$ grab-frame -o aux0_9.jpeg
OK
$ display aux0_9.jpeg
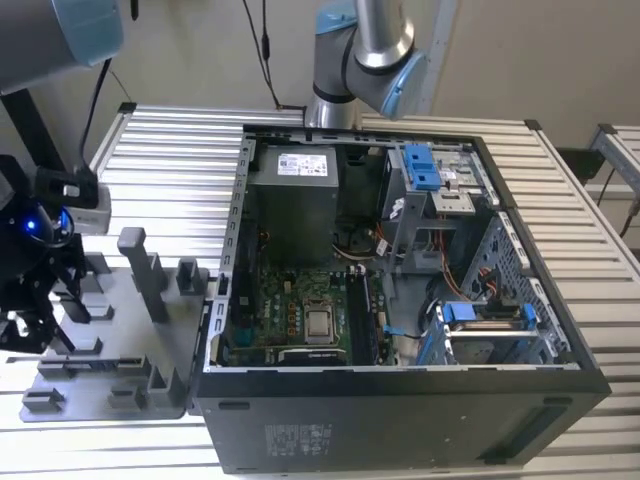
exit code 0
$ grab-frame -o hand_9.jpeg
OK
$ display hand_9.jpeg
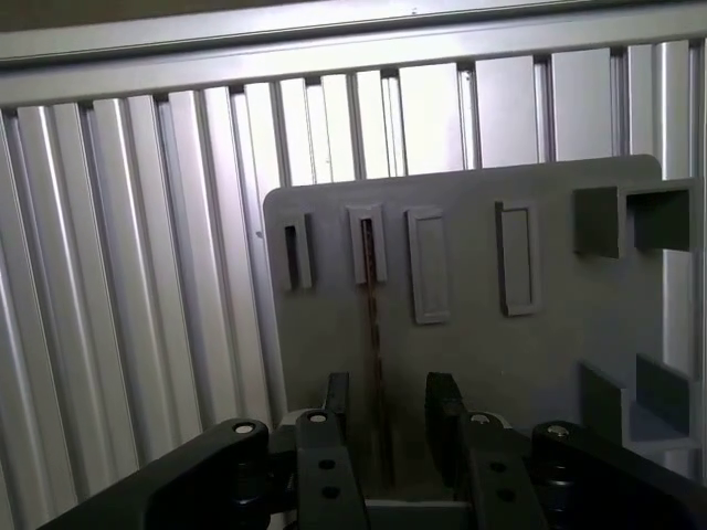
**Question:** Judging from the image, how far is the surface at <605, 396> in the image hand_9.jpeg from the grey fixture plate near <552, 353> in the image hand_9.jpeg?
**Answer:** 32 mm

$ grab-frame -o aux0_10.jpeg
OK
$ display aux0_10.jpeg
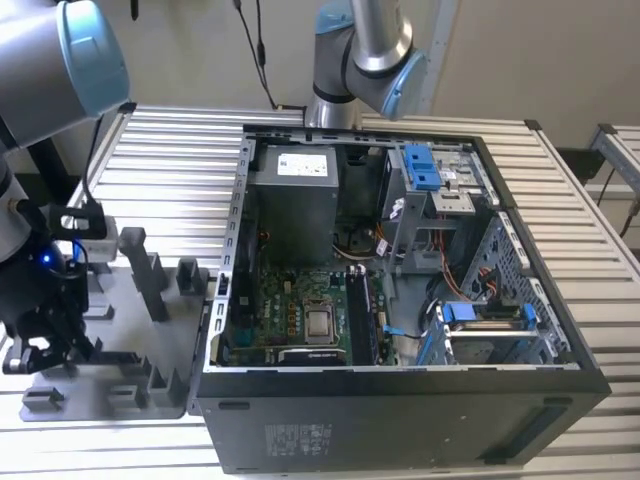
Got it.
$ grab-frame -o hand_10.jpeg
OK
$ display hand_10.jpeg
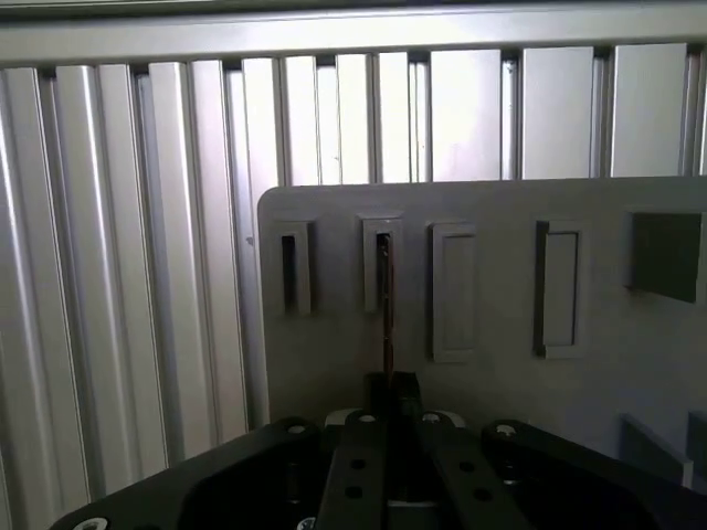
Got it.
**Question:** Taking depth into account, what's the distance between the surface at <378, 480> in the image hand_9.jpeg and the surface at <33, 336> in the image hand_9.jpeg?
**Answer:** 205 mm

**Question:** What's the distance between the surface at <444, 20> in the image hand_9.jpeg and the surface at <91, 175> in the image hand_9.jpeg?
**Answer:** 202 mm

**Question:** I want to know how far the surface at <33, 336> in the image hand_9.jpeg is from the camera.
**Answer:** 240 mm

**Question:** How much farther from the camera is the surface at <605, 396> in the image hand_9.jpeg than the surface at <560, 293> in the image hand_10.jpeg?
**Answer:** 30 mm

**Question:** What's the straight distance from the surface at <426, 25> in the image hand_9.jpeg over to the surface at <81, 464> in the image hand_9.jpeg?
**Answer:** 310 mm

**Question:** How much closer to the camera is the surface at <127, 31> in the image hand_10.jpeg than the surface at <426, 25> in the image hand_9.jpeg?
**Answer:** 43 mm

